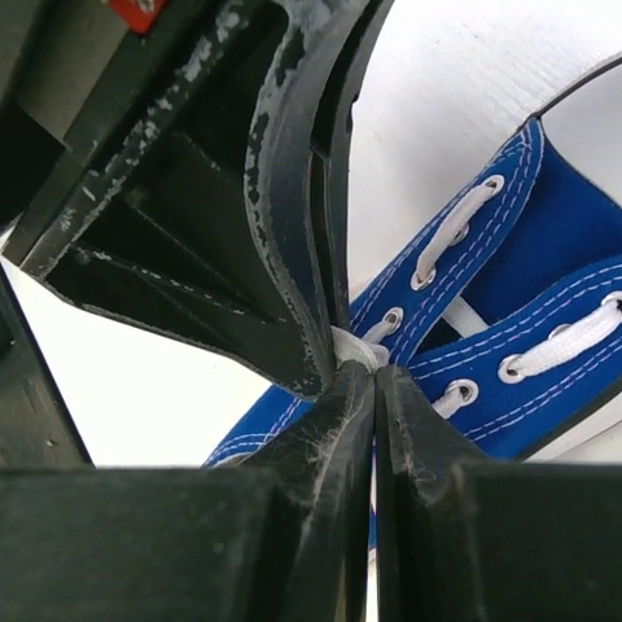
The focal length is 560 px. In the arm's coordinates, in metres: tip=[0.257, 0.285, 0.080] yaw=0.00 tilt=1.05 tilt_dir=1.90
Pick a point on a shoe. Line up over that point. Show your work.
Shoe: at (573, 284)
Going straight down, the gripper lands at: (375, 376)
Offset right in the picture ~ 0.047 m
Offset up in the picture ~ 0.026 m
Picture right, in the arm's axes = (cos(yaw), sin(yaw)) = (cos(0.00), sin(0.00)) = (1.000, 0.000)
Picture up, in the arm's axes = (-sin(yaw), cos(yaw)) = (0.000, 1.000)
Move = offset right * picture right + offset up * picture up = 0.047 * (1.000, 0.000) + 0.026 * (0.000, 1.000) = (0.047, 0.026) m
Target = tip + move = (0.257, 0.285) + (0.047, 0.026) = (0.304, 0.311) m
Length of the move = sqrt(0.047**2 + 0.026**2) = 0.054 m
Lined up before moving (within 0.02 m)? 0.054 >= 0.02, so no
